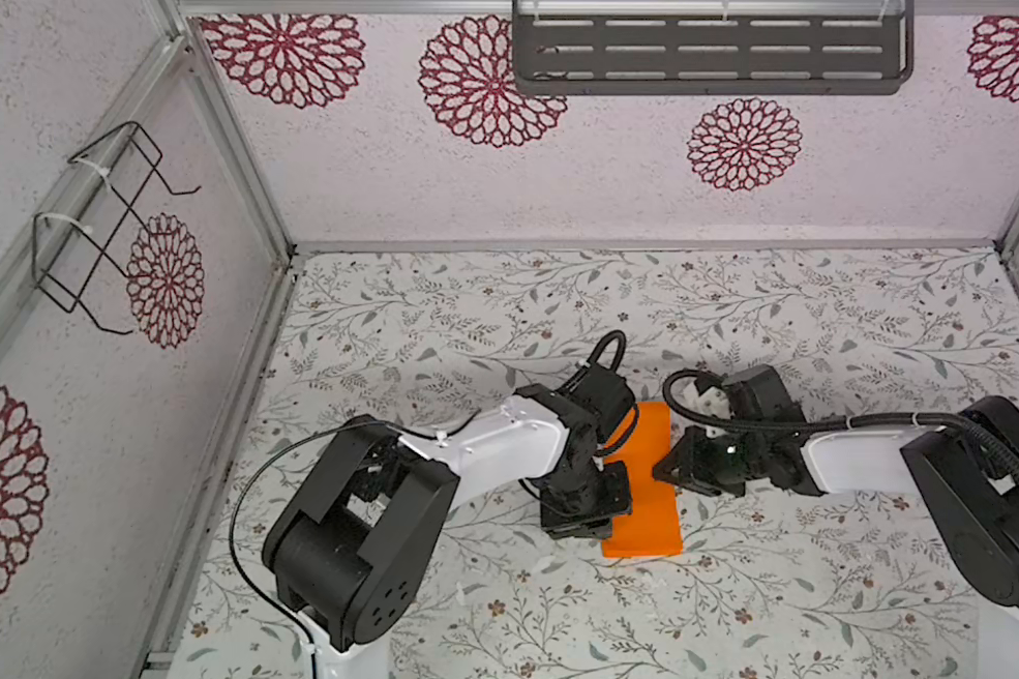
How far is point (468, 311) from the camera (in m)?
1.16
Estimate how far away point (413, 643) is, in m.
0.85
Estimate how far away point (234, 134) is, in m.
1.09
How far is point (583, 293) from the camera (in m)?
1.18
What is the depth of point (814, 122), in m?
1.11
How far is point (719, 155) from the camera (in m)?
1.17
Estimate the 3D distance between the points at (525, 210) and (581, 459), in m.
0.61
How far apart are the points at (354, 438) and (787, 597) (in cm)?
56.9
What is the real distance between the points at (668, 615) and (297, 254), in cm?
83.2
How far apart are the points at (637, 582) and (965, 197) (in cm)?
80.8
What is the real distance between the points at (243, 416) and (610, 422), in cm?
56.2
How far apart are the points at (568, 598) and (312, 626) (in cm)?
39.5
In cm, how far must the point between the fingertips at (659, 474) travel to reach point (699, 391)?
12.2
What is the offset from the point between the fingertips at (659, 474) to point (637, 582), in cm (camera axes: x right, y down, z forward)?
-3.0, 10.7, -8.9
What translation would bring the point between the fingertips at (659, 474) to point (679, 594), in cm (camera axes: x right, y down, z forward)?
1.7, 11.8, -9.8
